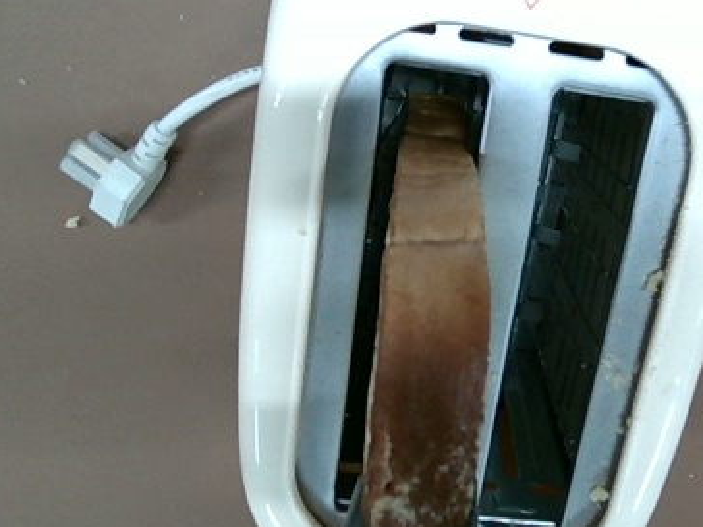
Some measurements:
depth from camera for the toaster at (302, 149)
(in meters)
That's 0.185 meters.

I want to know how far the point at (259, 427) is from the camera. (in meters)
The point at (259, 427) sits about 0.214 meters away.

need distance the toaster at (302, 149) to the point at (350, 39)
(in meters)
roughly 0.029 meters

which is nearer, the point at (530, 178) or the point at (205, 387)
The point at (530, 178) is the nearer one.

